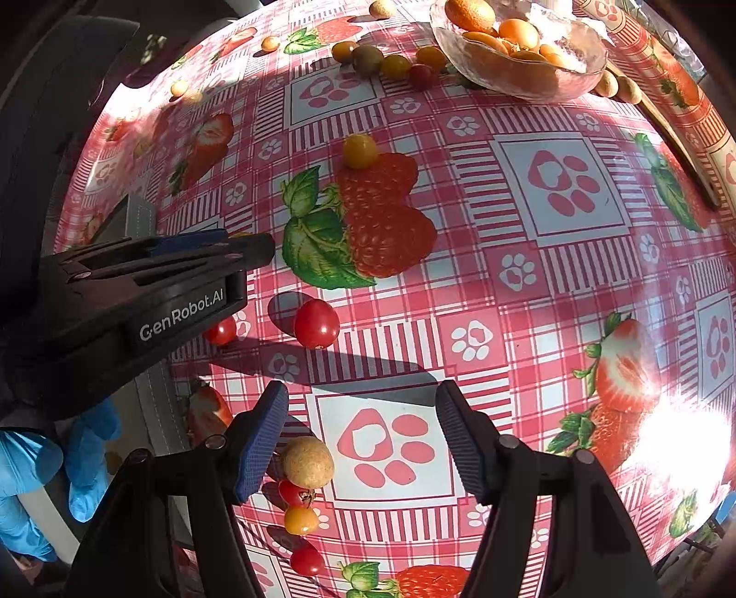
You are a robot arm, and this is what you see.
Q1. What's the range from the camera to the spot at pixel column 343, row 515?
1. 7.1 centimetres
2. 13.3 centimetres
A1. 2.

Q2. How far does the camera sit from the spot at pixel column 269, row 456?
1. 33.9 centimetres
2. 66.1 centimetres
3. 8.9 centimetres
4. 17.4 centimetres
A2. 3.

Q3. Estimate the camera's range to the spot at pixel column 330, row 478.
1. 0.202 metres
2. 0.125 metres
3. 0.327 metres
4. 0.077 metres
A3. 2.

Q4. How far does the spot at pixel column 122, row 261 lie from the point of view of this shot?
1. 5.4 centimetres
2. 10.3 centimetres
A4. 2.

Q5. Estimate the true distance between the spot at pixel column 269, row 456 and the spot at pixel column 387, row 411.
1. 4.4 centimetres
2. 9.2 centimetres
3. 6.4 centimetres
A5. 3.

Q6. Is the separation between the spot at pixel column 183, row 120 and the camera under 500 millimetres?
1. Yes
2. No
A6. 1.

